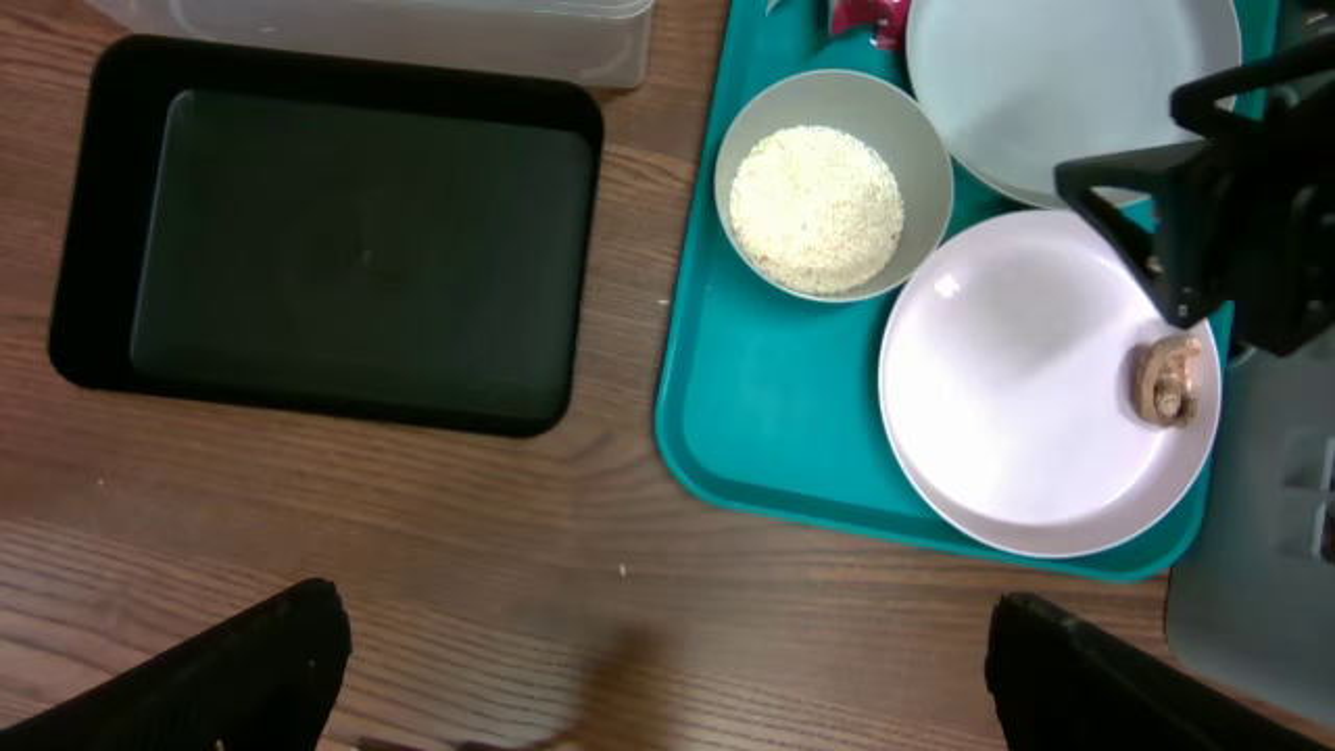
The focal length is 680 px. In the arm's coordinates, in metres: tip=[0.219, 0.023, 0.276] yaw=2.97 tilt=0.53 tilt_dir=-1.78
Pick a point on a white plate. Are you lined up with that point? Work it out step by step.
White plate: pixel (1035, 462)
Going straight down, the gripper lands at: (656, 473)
Error right in the image ≈ 0.212 m
Error up in the image ≈ 0.008 m
Image right, in the arm's axes = (cos(yaw), sin(yaw)) = (cos(2.97), sin(2.97)) = (-0.985, 0.171)
Image up, in the arm's axes = (-sin(yaw), cos(yaw)) = (-0.171, -0.985)
Move = error right * image right + error up * image up = 0.212 * (-0.985, 0.171) + 0.008 * (-0.171, -0.985) = (-0.210, 0.028) m
Goal = tip + move = (0.219, 0.023) + (-0.210, 0.028) = (0.009, 0.051) m
Length of the move = sqrt((-0.210)^2 + 0.028^2) = 0.212 m
Lined up (within 0.02 m)? 0.212 >= 0.02, so no
